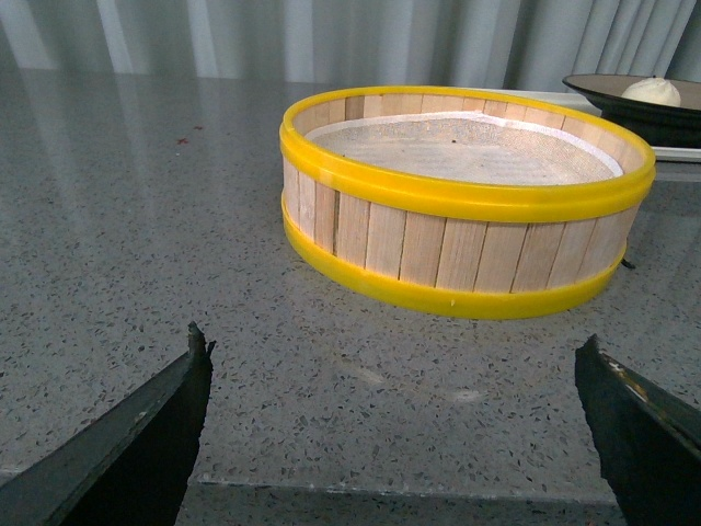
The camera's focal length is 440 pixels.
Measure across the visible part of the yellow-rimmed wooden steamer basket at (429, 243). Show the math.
Actual size ≈ 18.4 cm
Edges: (284, 183), (633, 221)
Apparent size = √((633 - 284)² + (221 - 183)²) = 351 px
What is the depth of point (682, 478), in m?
0.07
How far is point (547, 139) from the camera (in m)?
0.34
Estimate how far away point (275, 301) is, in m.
0.22
